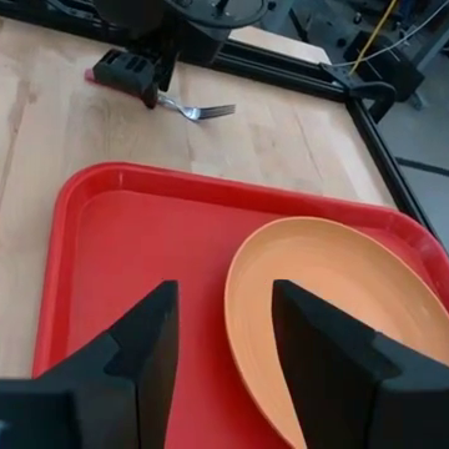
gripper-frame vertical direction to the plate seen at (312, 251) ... Down.
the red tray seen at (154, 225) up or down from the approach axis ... Down.
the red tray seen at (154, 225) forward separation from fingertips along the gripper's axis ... 266 mm.
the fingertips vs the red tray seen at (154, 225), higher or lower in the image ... Lower.
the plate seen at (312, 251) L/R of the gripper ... Right.
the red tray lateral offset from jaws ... Left: 41 mm.
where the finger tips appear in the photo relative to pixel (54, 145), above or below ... Below.
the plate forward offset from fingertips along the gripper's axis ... 277 mm.
